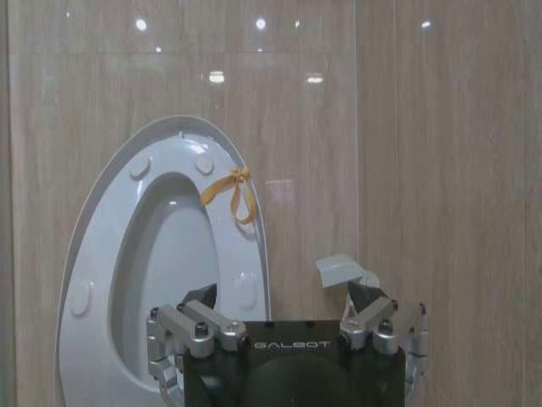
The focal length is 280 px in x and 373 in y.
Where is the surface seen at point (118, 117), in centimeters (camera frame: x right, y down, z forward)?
(-47.1, -20.3, 82.7)

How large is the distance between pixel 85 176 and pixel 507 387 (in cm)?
100.3

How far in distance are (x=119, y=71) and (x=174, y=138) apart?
39.7 centimetres

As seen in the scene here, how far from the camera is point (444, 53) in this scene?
436 mm

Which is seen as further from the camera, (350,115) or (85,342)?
(350,115)

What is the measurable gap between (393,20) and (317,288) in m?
0.552

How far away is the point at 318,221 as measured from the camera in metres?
0.823

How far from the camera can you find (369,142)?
75.0 centimetres

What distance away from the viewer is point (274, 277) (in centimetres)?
82.3

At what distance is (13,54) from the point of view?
0.813m

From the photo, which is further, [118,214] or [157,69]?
[157,69]

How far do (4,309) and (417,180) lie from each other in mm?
1100

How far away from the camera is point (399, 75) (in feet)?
1.911

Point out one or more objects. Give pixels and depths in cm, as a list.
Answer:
- raised lid (165, 255): 57.2 cm

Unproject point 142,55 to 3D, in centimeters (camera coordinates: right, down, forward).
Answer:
(-39.9, -34.4, 82.7)

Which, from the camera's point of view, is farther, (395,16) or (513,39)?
(395,16)

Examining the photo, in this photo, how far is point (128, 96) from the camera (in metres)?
0.828

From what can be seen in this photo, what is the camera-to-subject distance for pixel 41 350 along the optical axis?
76.8 centimetres
